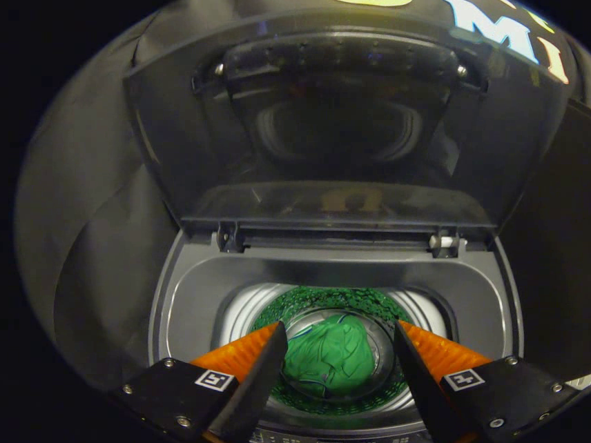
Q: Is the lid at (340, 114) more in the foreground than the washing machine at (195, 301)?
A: yes
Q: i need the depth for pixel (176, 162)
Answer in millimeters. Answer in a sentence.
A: The depth of pixel (176, 162) is 204 mm.
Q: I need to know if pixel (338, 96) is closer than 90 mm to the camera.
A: no
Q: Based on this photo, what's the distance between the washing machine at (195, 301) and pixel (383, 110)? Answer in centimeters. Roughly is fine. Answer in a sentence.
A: The direct distance between the washing machine at (195, 301) and pixel (383, 110) works out to 28 cm.
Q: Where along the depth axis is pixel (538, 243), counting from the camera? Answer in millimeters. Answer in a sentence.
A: In camera coordinates, pixel (538, 243) has a depth of 146 mm.
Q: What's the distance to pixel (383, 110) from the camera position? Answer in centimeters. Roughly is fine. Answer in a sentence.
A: The z-distance from the camera to pixel (383, 110) is 14 cm.
